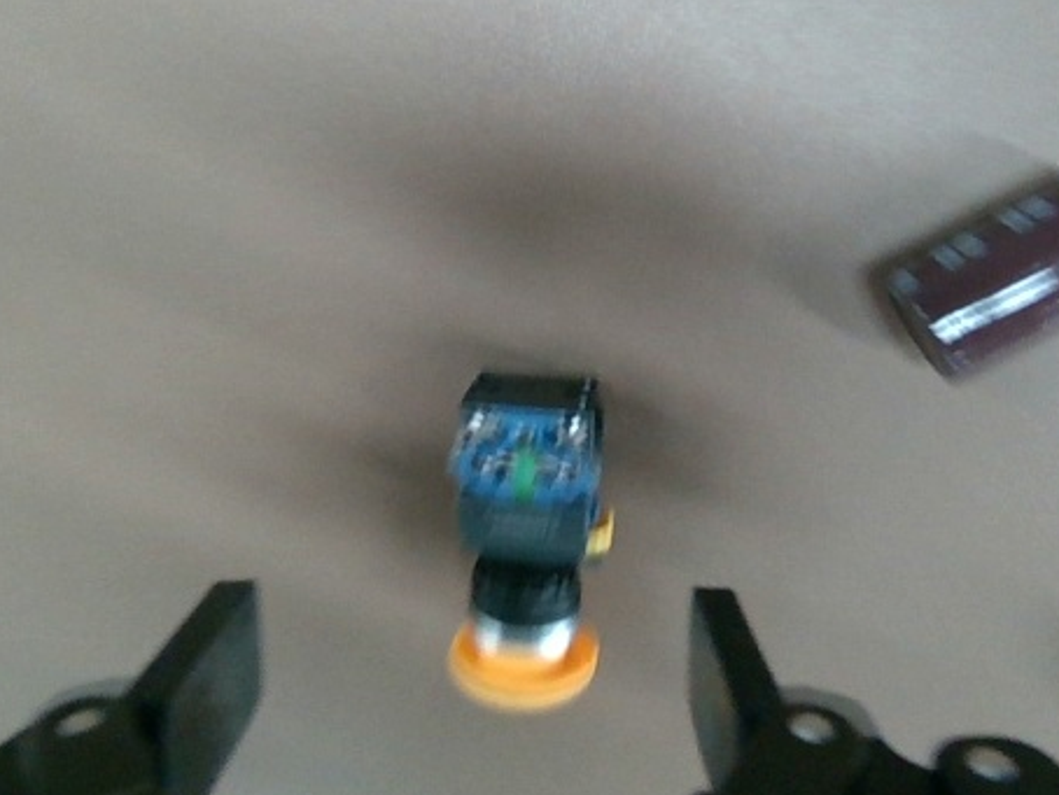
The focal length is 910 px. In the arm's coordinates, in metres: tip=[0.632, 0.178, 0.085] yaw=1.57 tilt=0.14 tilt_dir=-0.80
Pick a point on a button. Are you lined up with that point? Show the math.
Button: pixel (528, 535)
Going straight down, the gripper lands at: (515, 495)
Gap right in the picture ≈ 0.003 m
Gap up in the picture ≈ -0.010 m
Picture right, in the arm's axes = (cos(yaw), sin(yaw)) = (cos(1.57), sin(1.57)) = (0.001, 1.000)
Picture up, in the arm's axes = (-sin(yaw), cos(yaw)) = (-1.000, 0.001)
Move = gap right · picture right + gap up · picture up = 0.003 · (0.001, 1.000) + (-0.010) · (-1.000, 0.001) = (0.010, 0.003) m
New position = tip + move = (0.632, 0.178) + (0.010, 0.003) = (0.642, 0.181) m
Length of the move = √(0.010² + 0.003²) = 0.010 m
Lined up (within 0.02 m)? 0.010 < 0.02, so yes
